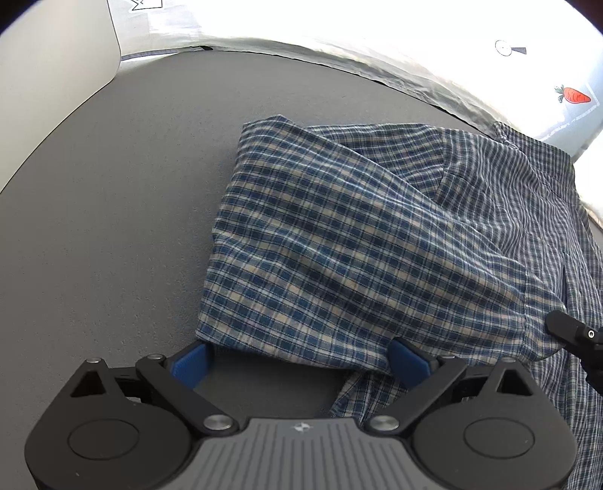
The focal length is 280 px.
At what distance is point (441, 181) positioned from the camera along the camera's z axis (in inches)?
8.58

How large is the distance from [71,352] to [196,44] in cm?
52.2

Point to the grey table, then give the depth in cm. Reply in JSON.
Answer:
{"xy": [113, 226], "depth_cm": 19.2}

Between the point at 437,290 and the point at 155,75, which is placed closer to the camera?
the point at 437,290

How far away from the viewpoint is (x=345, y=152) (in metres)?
0.178

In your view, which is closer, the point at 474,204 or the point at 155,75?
the point at 474,204

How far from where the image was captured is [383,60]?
13.66 inches

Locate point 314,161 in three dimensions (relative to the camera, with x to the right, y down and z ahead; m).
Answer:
(0.010, -0.065, 0.166)

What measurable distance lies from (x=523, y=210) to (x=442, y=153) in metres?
0.128

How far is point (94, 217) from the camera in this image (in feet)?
0.638

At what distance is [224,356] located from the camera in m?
0.159

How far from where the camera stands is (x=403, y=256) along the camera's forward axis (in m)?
0.148

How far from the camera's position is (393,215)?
0.150m

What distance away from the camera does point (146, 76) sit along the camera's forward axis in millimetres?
331

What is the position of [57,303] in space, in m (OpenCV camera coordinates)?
(-0.184, 0.028, 0.155)

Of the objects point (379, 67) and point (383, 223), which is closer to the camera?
point (383, 223)

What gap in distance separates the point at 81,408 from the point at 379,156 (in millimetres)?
267

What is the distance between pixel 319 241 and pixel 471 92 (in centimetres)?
42.1
